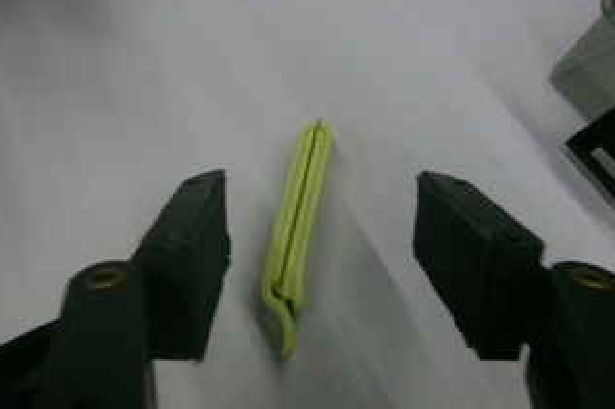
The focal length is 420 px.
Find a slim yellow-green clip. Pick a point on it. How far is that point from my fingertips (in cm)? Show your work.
Where the fingertips would meet: pixel (320, 202), depth ≈ 11.2 cm
Slim yellow-green clip: pixel (298, 227), depth ≈ 11.4 cm
Ahead = object depth - fingertip depth = 11.4 - 11.2 = 0.2 cm
Right of the fingertips ≈ -0.6 cm
Down from the fingertips ≈ 0.7 cm
Distance = √(ahead² + right² + down²) = √(0.2² + (-0.6)² + 0.7²) = 0.9 cm
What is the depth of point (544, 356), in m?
0.064
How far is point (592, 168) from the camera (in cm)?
12.8
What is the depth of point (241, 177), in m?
0.133
